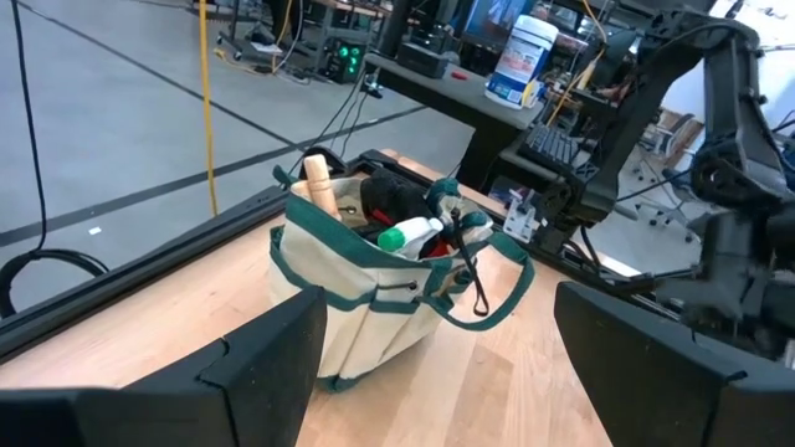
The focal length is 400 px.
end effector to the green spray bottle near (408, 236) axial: 172 mm
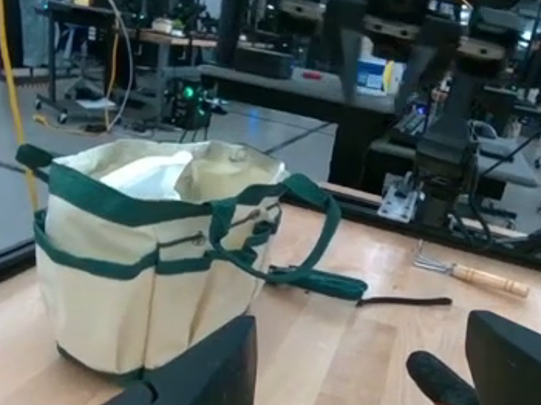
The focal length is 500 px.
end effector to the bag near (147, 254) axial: 190 mm
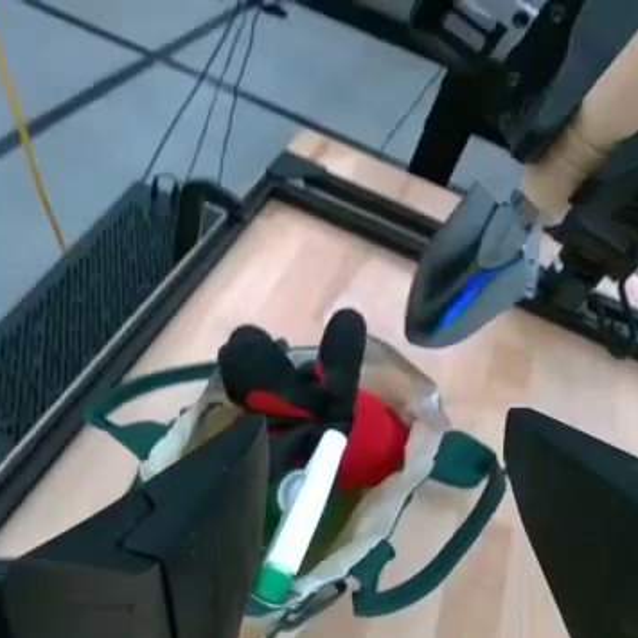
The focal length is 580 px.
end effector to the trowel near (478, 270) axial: 112 mm
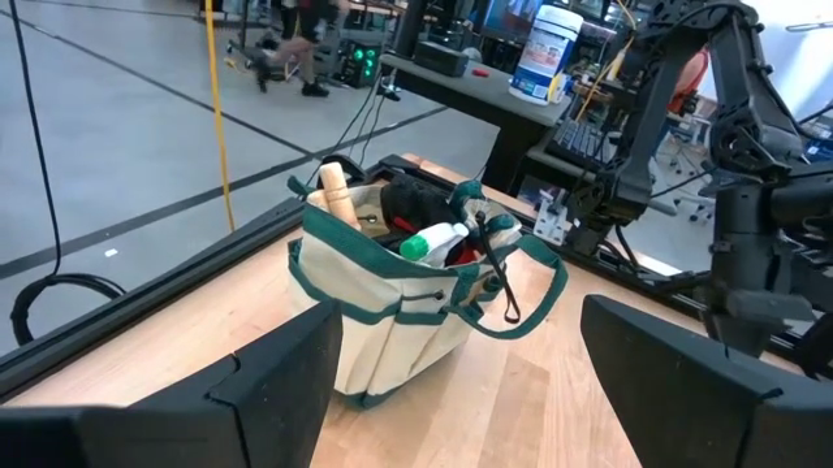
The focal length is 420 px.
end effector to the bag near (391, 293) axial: 155 mm
